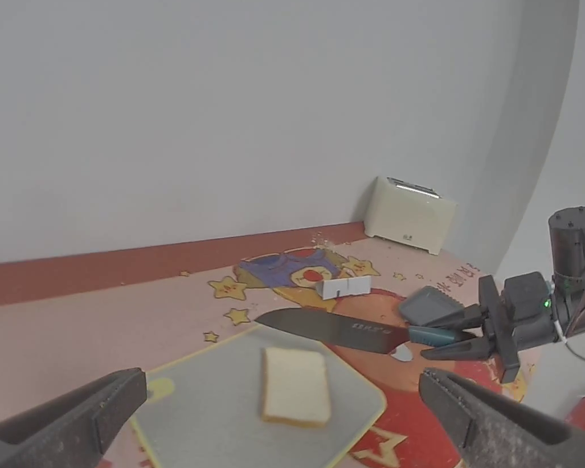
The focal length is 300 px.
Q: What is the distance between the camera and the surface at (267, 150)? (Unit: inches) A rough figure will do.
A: 22 inches.
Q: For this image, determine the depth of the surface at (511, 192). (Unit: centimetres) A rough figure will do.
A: 114 centimetres.
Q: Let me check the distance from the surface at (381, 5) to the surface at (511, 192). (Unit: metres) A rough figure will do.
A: 1.02 metres.
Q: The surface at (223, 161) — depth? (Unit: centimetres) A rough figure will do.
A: 52 centimetres.
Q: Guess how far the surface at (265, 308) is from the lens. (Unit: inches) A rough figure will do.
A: 17 inches.
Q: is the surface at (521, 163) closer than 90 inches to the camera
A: Yes.
